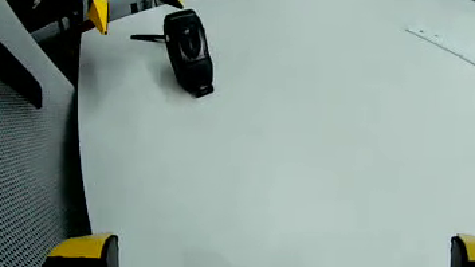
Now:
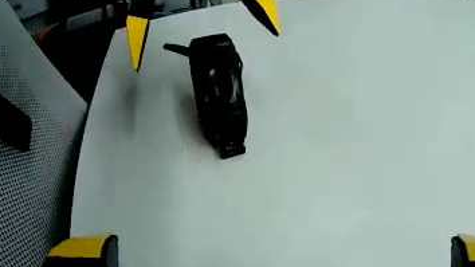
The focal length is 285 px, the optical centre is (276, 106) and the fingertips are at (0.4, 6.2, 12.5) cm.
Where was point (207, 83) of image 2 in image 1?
[183, 40]
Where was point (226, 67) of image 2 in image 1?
[195, 28]
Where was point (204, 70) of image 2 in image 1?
[180, 30]
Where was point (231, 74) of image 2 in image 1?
[199, 33]
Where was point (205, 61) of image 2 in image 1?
[180, 25]
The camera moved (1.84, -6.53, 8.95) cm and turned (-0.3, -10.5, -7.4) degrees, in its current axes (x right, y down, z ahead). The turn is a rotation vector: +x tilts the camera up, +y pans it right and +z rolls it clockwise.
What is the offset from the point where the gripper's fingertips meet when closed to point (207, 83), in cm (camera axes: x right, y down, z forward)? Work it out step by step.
Same point in image 1: (183, 40)
Lens distortion: too large to triangulate
Estimated depth ~ 24.1 cm
Right of the camera ~ -6.0 cm
Down from the camera ~ -2.0 cm
Offset = (right, down, depth) - fingertips = (-6.0, -2.0, 24.1) - (0.4, 6.2, 12.5) = (-6.4, -8.2, 11.6) cm
Would closing now pinch that exact spot? no
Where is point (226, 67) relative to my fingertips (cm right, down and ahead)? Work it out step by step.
Same point in image 1: (195, 28)
Lens distortion: too large to triangulate
Estimated depth ~ 24.3 cm
Right of the camera ~ -4.4 cm
Down from the camera ~ -3.4 cm
Offset = (right, down, depth) - fingertips = (-4.4, -3.4, 24.3) - (0.4, 6.2, 12.5) = (-4.8, -9.6, 11.8) cm
Would closing now pinch that exact spot? no
